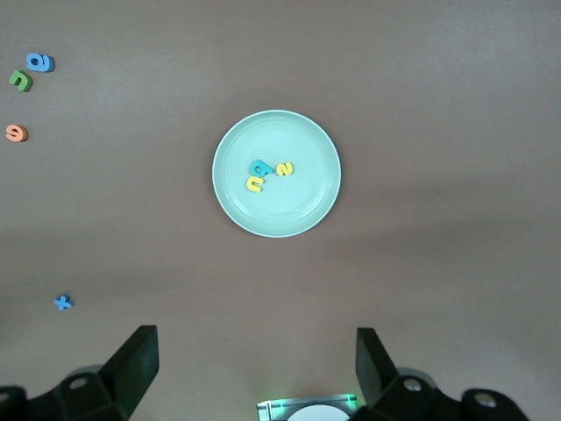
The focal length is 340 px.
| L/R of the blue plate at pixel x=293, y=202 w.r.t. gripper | right |
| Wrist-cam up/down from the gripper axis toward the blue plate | up |
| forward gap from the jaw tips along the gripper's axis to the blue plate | 0.397 m |
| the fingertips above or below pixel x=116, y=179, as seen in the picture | below |
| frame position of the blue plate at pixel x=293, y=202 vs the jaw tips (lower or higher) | higher |
